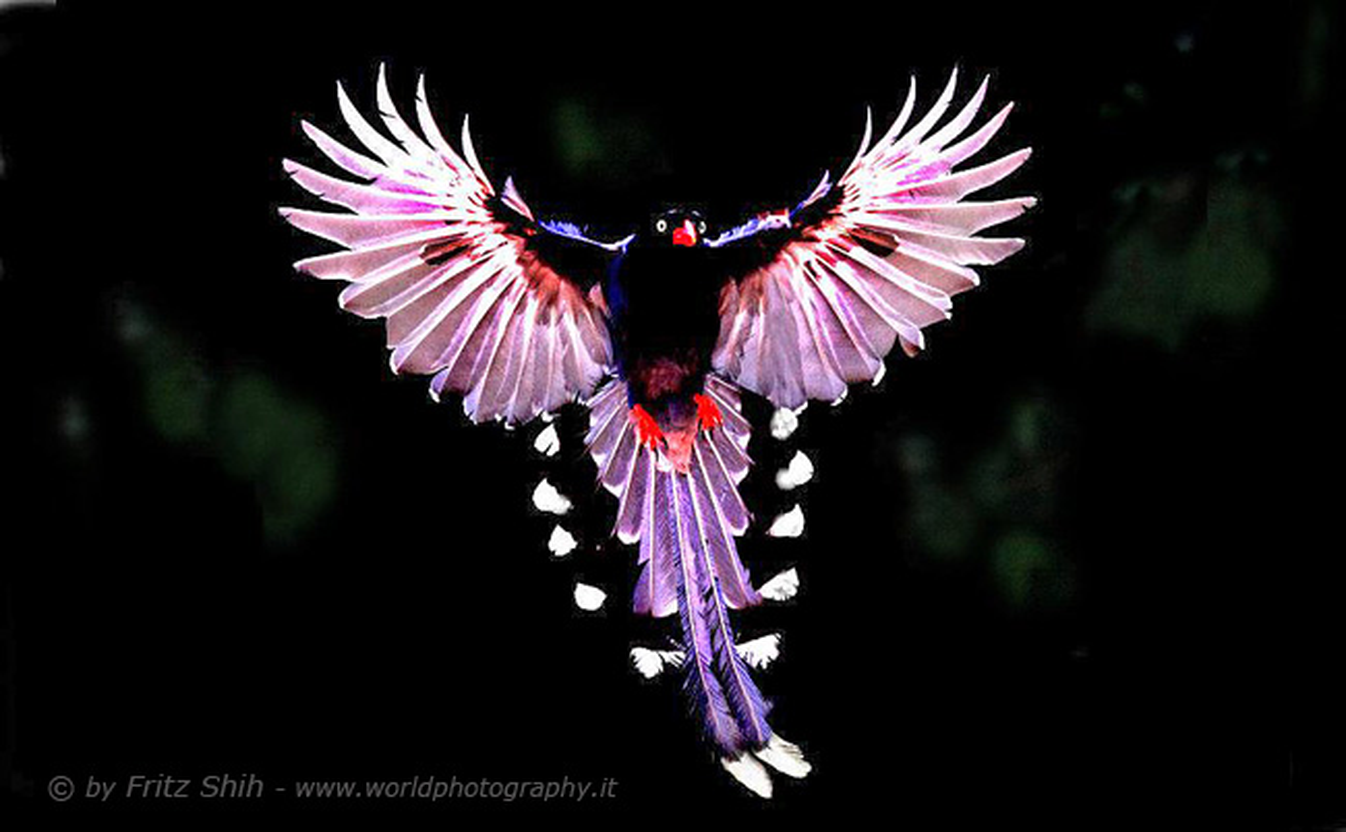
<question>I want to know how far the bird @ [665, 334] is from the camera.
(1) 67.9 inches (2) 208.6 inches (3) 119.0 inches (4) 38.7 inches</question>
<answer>(1) 67.9 inches</answer>
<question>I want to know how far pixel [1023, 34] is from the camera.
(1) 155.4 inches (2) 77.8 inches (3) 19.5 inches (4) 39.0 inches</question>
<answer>(2) 77.8 inches</answer>
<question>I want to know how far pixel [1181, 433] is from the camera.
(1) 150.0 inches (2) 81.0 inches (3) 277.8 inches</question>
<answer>(2) 81.0 inches</answer>
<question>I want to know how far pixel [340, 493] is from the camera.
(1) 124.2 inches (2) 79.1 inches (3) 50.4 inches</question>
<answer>(2) 79.1 inches</answer>
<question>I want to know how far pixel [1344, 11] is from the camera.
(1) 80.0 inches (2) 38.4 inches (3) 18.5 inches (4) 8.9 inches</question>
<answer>(1) 80.0 inches</answer>
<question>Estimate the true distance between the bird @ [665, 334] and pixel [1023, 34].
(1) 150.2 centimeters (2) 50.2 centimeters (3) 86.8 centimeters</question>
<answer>(2) 50.2 centimeters</answer>
